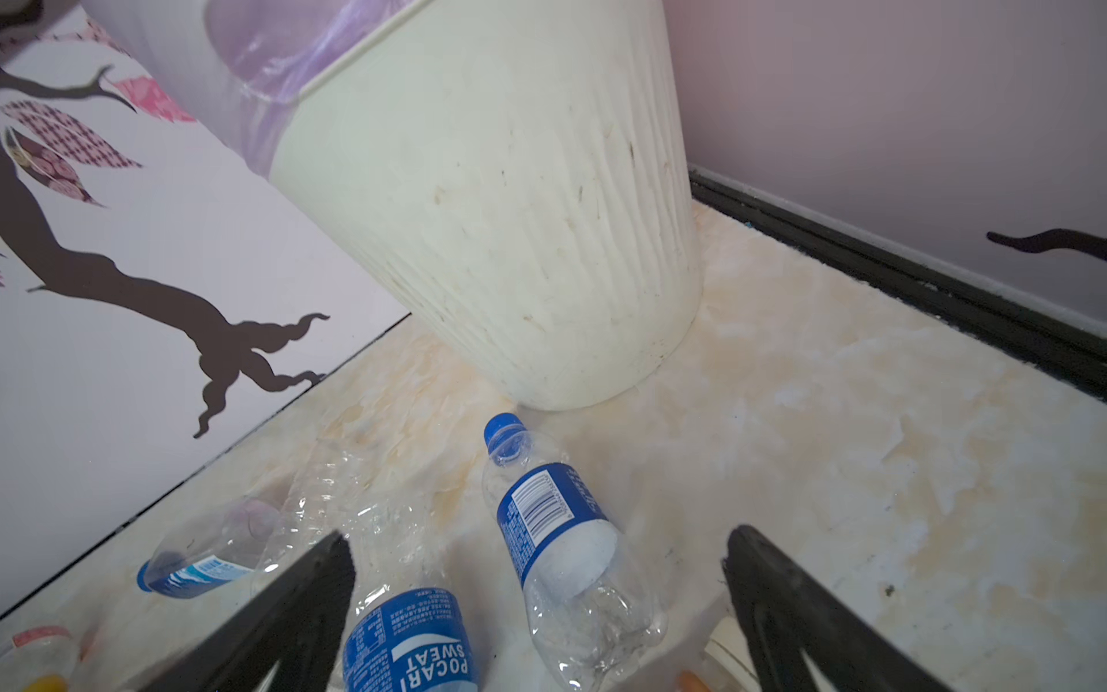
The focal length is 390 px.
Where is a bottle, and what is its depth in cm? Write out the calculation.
Location: (536, 510)
Endpoints: (515, 567), (609, 521)
Apparent size = √((609 - 515)² + (567 - 521)²) = 105 px
True size ≈ 5.5 cm
Depth = focal length × true size / apparent size = 390 × 5.5 / 105 = 20.4 cm
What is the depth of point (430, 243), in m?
0.191
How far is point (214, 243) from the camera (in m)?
0.458
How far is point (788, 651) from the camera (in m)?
0.080
